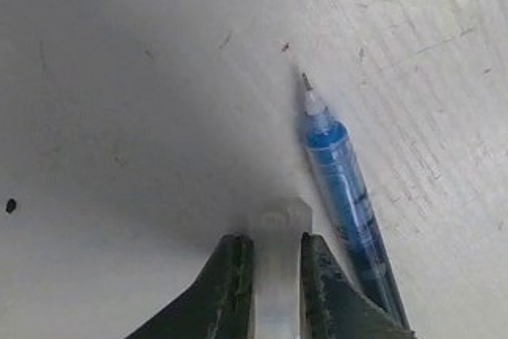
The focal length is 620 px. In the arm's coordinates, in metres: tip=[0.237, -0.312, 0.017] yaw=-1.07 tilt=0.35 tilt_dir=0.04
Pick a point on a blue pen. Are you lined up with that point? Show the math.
Blue pen: at (333, 157)
Where the gripper would land: (278, 240)
Error right in the picture ≈ 0.011 m
Error up in the picture ≈ 0.027 m
Picture right, in the arm's axes = (cos(yaw), sin(yaw)) = (cos(-1.07), sin(-1.07)) = (0.480, -0.877)
Picture up, in the arm's axes = (-sin(yaw), cos(yaw)) = (0.877, 0.480)
Move = error right × picture right + error up × picture up = 0.011 × (0.480, -0.877) + 0.027 × (0.877, 0.480) = (0.029, 0.003) m
New position = tip + move = (0.237, -0.312) + (0.029, 0.003) = (0.266, -0.309) m
Length of the move = √(0.029² + 0.003²) = 0.029 m
Lined up (within 0.02 m)? 0.029 ≥ 0.02, so no
